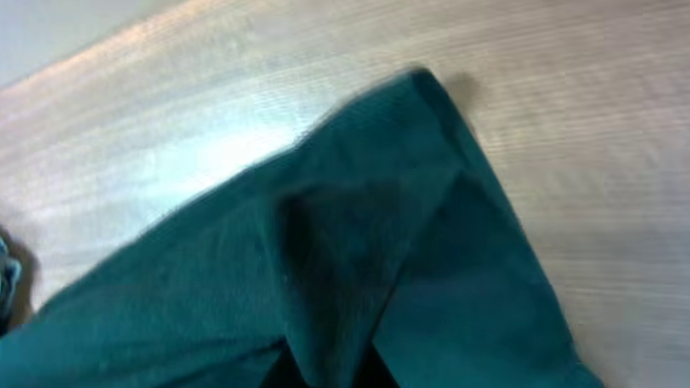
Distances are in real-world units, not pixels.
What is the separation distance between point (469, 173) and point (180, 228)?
0.702ft

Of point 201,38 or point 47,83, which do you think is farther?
point 47,83

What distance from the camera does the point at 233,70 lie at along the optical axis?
1.006 feet

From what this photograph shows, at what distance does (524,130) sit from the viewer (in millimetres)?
206

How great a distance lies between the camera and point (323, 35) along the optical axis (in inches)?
10.65

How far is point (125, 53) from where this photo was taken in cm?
37.9

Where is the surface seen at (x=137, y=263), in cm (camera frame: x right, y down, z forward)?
(-16.7, 5.6, 30.8)

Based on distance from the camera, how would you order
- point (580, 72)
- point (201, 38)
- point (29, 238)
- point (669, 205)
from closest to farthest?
point (669, 205) < point (580, 72) < point (201, 38) < point (29, 238)

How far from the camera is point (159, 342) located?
0.854 feet

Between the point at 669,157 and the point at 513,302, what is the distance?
9.3 cm

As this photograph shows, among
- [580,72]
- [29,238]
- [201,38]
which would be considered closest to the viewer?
[580,72]

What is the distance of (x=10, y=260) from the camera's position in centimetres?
42.5

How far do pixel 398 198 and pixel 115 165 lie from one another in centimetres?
29.2

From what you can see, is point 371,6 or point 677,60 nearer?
point 677,60

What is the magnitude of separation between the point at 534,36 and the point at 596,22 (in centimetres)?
2.7

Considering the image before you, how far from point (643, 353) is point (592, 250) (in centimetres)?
4.7

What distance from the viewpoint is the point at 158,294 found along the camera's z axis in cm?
27.3

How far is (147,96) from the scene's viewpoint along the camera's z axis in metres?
0.355

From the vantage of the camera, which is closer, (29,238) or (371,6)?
(371,6)

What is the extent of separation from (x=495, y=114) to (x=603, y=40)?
5.8 centimetres

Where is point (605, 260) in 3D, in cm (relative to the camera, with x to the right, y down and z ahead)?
(11.9, 3.0, 18.4)

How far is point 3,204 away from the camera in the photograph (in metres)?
0.466

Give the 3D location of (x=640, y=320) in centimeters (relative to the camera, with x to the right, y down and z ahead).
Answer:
(12.9, 5.5, 17.6)
